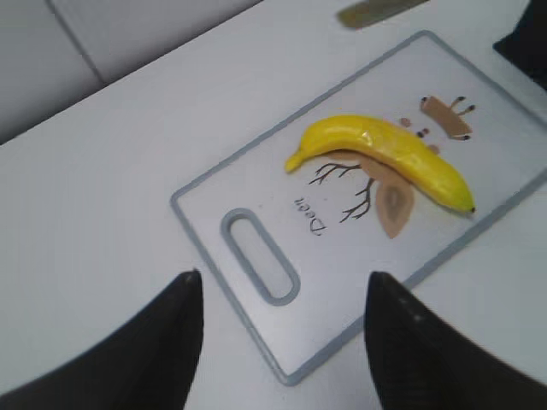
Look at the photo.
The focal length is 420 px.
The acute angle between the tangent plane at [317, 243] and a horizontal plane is 1 degree.
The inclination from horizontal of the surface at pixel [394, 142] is 9 degrees.
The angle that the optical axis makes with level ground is 66 degrees.
